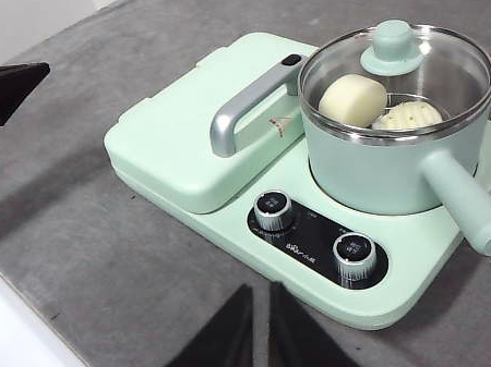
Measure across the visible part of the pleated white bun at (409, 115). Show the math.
Actual size ≈ 4.7 cm
Edges: (382, 115), (441, 115)
Size in pixels = 441 - 382 = 59 px
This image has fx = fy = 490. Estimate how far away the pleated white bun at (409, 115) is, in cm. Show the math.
Distance from the camera = focal length × actual size / size in pixels = 490 × 4.7 / 59 = 39.0 cm
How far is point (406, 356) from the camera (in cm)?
38.8
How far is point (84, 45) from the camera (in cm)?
87.0
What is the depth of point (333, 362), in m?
0.083
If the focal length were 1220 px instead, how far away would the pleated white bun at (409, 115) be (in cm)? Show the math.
Distance from the camera = focal length × actual size / size in pixels = 1220 × 4.7 / 59 = 97.2 cm
